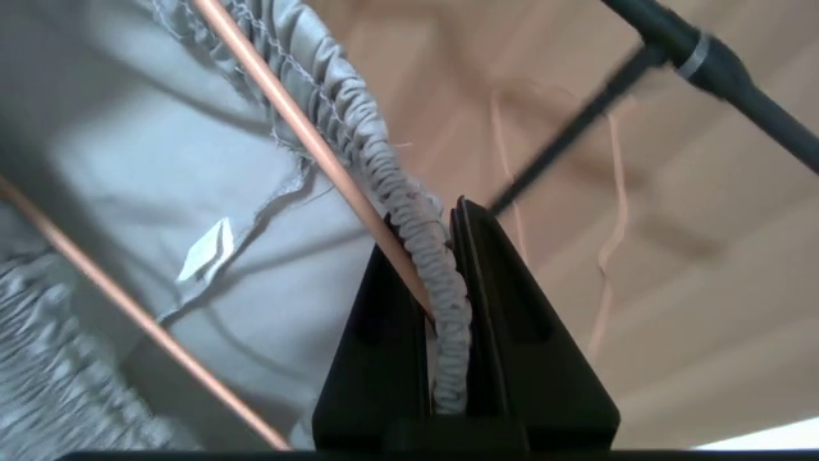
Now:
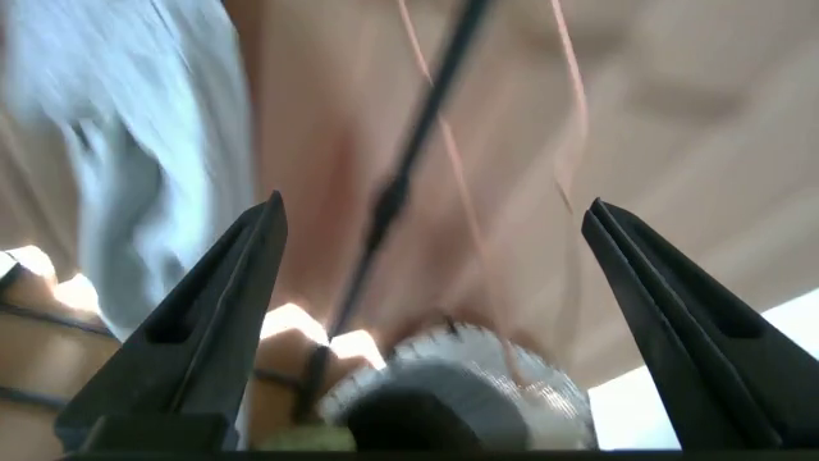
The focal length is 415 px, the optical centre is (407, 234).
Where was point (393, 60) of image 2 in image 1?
[466, 141]
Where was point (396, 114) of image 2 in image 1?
[454, 180]
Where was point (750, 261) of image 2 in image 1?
[712, 378]
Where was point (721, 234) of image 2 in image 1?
[691, 347]
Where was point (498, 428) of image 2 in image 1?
out of view
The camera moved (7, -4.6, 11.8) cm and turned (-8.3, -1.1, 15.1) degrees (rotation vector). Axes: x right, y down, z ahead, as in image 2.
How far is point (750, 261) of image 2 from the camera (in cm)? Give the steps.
Same point in image 1: (712, 378)
Lens distortion: small
Corrected for the turn = (712, 378) rotated by (8.3, 1.1, -15.1) degrees = (736, 233)
Parallax in y = 233 - 261 = -28 px
Pixels from centre = 233 - 234 = -1 px
Depth = (focal length * move down - pixels from centre * move ahead) / parallax = (415 * (-4.6) - (-1) * 11.8) / (-28) = (-1909 - (-11.8)) / (-28) = -1897.2 / (-28) = 67.8 cm
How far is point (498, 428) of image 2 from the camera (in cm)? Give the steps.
Same point in image 1: out of view, so can't triangulate
Depth ~ 93.1 cm
